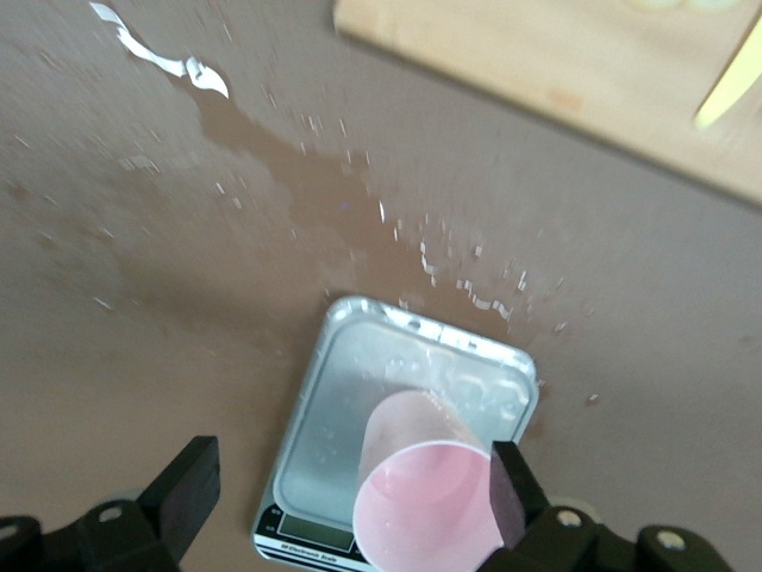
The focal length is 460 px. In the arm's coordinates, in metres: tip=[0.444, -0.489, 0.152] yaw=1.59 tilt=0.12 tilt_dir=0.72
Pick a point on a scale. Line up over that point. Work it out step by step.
Scale: pixel (379, 350)
Going straight down, the gripper lands at: (353, 359)
Gap right in the picture ≈ 0.016 m
Gap up in the picture ≈ 0.005 m
Picture right, in the arm's axes = (cos(yaw), sin(yaw)) = (cos(1.59), sin(1.59)) = (-0.019, 1.000)
Picture up, in the arm's axes = (-sin(yaw), cos(yaw)) = (-1.000, -0.019)
Move = gap right × picture right + gap up × picture up = 0.016 × (-0.019, 1.000) + 0.005 × (-1.000, -0.019) = (-0.005, 0.016) m
New position = tip + move = (0.444, -0.489) + (-0.005, 0.016) = (0.439, -0.473) m
Length of the move = √((-0.005)² + 0.016²) = 0.017 m
Lined up before moving (within 0.02 m)? 0.017 < 0.02, so yes
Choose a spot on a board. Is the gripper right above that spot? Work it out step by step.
Board: pixel (623, 72)
Going straight down, the gripper lands at: (353, 359)
Gap right in the picture ≈ 0.173 m
Gap up in the picture ≈ 0.172 m
Picture right, in the arm's axes = (cos(yaw), sin(yaw)) = (cos(1.59), sin(1.59)) = (-0.019, 1.000)
Picture up, in the arm's axes = (-sin(yaw), cos(yaw)) = (-1.000, -0.019)
Move = gap right × picture right + gap up × picture up = 0.173 × (-0.019, 1.000) + 0.172 × (-1.000, -0.019) = (-0.175, 0.170) m
New position = tip + move = (0.444, -0.489) + (-0.175, 0.170) = (0.269, -0.319) m
Length of the move = √((-0.175)² + 0.170²) = 0.244 m
Lined up (within 0.02 m)? 0.244 ≥ 0.02, so no
